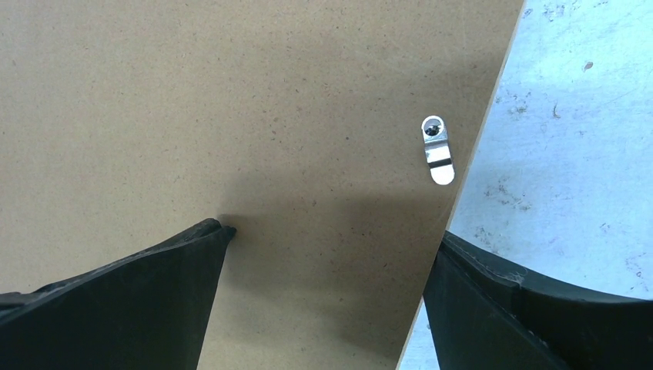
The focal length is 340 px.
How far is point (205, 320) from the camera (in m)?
0.12
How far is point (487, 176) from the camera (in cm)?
20.4
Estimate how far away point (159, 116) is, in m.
0.14
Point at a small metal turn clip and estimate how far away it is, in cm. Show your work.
Position in the image: (433, 129)
Endpoints: (431, 116), (444, 184)
Size in pixels = √((444 − 431)² + (184 − 116)²) = 69 px
Physical size ≈ 2.3 cm
Distance = focal length × physical size ÷ size in pixels = 340 × 2.3 ÷ 69 = 11.3 cm
